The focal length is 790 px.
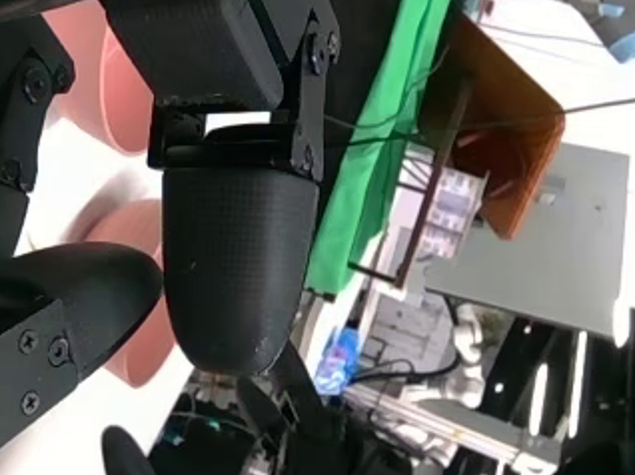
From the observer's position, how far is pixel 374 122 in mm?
1057

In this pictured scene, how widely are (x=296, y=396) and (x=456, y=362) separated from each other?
107.82 inches

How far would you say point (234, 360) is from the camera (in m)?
0.134

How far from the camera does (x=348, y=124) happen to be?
1069 mm

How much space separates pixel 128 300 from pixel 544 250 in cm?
164.0

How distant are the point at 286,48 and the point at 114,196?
38.8 cm

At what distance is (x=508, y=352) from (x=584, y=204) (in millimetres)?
3947

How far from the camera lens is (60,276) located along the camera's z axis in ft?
0.377

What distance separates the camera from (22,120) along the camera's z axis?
136 millimetres

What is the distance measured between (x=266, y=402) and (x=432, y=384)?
2801 millimetres

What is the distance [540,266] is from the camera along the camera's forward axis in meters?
1.659

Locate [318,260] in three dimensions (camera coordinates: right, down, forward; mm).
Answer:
(-1, 32, 1206)

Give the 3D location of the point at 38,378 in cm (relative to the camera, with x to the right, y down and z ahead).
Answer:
(-3.8, 1.9, 10.7)

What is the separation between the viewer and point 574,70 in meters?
2.259

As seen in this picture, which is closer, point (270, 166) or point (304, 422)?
point (270, 166)

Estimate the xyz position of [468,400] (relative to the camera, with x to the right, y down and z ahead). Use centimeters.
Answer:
(56.3, 61.0, 318.1)

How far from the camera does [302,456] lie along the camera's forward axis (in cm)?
37.5

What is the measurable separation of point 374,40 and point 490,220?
1.524 ft

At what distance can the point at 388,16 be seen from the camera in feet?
3.092
